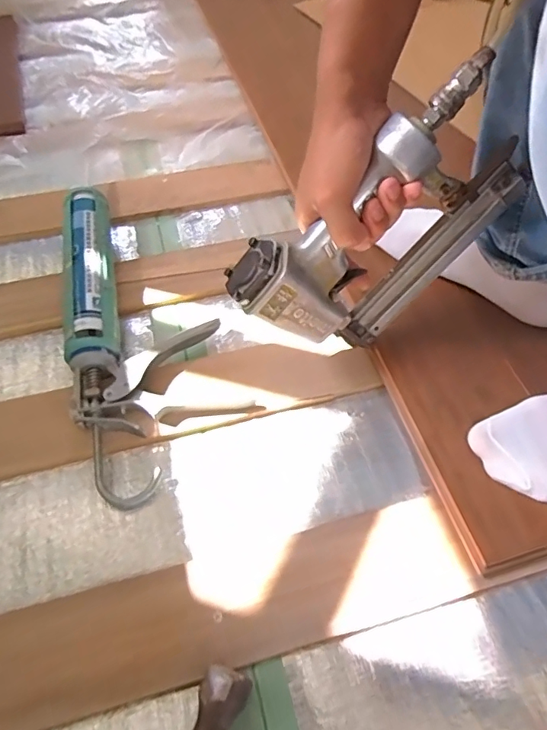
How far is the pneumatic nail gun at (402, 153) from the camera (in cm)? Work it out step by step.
Edge pixels: (225, 289), (494, 53)
True size ≈ 32.2 cm
Size in pixels = √((494 - 225)² + (289 - 53)²) = 358 px
Focal length ≈ 480 px
Distance from the camera = focal length · true size / size in pixels = 480 · 32.2 / 358 = 43.2 cm
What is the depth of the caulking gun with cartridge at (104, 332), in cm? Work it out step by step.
Edge pixels: (104, 196), (104, 500)
True size ≈ 32.7 cm
Size in pixels = 500 - 196 = 304 px
Distance from the camera = focal length · true size / size in pixels = 480 · 32.7 / 304 = 51.6 cm
